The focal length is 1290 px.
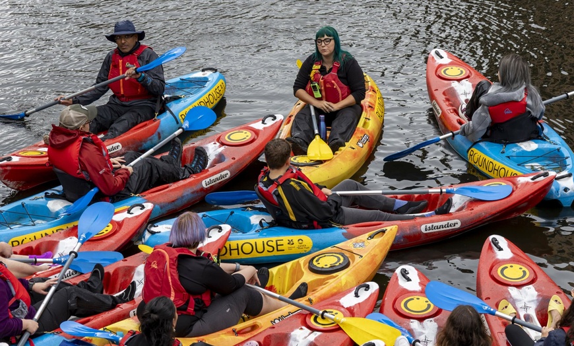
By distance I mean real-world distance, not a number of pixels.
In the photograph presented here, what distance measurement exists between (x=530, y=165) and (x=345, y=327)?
5394 mm

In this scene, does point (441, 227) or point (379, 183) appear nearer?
point (441, 227)

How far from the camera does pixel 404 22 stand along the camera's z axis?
2423cm

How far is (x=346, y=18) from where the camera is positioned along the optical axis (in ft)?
81.5

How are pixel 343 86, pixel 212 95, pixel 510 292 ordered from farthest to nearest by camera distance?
pixel 212 95 → pixel 343 86 → pixel 510 292

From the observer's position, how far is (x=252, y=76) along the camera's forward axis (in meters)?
21.8

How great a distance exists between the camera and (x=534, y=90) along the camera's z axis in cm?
1423

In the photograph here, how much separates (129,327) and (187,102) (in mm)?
8710

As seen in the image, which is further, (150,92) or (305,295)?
(150,92)

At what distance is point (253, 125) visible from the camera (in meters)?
16.4

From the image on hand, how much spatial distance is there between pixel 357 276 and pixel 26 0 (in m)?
19.4

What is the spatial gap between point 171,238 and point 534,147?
633 centimetres

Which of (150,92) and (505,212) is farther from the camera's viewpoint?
(150,92)

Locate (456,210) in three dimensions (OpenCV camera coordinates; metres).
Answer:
(1.72, 0.38, 13.06)

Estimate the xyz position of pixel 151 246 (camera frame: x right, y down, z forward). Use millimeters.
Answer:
(-1344, 729, 12766)

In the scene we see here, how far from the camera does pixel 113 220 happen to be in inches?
515

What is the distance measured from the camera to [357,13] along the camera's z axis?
25.1m

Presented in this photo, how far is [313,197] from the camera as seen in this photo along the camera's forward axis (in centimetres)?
1184

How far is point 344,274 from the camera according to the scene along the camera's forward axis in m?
10.8

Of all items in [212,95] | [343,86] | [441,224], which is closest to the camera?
[441,224]

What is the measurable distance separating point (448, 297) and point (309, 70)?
22.7 ft

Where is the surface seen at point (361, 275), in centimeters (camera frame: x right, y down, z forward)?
(63, 87, 1102)

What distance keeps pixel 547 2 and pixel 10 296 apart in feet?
56.7
